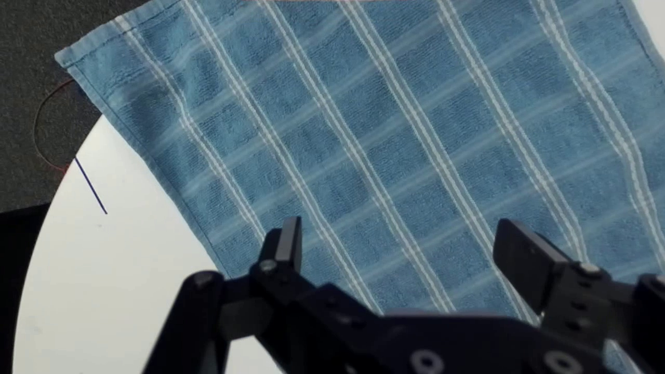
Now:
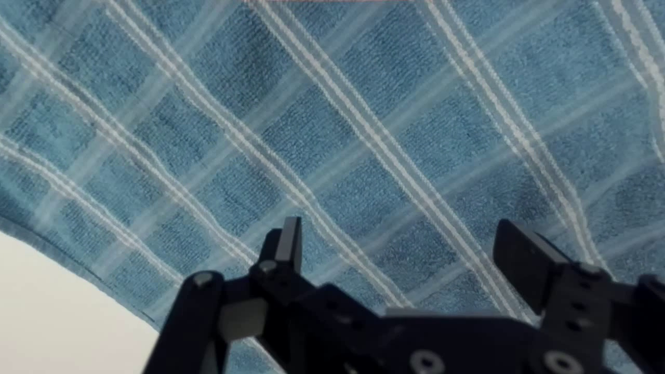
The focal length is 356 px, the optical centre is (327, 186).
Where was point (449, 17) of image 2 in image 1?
[499, 98]
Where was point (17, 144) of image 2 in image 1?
[202, 133]
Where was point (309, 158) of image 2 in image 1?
[394, 173]
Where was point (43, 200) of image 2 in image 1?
[199, 174]
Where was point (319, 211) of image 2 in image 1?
[393, 212]
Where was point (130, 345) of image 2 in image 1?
hidden
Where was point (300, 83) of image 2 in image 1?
[401, 122]
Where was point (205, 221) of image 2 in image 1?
[310, 207]
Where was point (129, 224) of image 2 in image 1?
[252, 202]
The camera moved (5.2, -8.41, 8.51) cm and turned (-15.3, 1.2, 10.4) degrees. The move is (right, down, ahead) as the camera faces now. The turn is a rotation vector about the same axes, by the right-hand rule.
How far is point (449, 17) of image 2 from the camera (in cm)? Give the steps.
Same point in image 1: (499, 98)
Lens distortion: small
Corrected for the turn = (499, 98) rotated by (15.3, -1.2, -10.4) degrees = (481, -45)
Disparity in y = -45 - 17 = -62 px
Pixels from centre = -45 - 186 = -231 px
Depth = (focal length * move down - pixels from centre * move ahead) / disparity = (356 * (-8.41) - (-231) * 8.51) / (-62) = (-2993.96 - (-1965.81)) / (-62) = -1028.15 / (-62) = 16.6 cm
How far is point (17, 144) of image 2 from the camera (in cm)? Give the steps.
Same point in image 1: (202, 133)
Lens distortion: small
Corrected for the turn = (202, 133) rotated by (15.3, -1.2, -10.4) degrees = (167, 56)
Disparity in x = 167 - 17 = 150 px
Pixels from centre = 167 - 327 = -160 px
Depth = (focal length * move right - pixels from centre * move ahead) / disparity = (356 * 5.2 - (-160) * 8.51) / 150 = (1851.2 - (-1361.6)) / 150 = 3212.8 / 150 = 21.4 cm
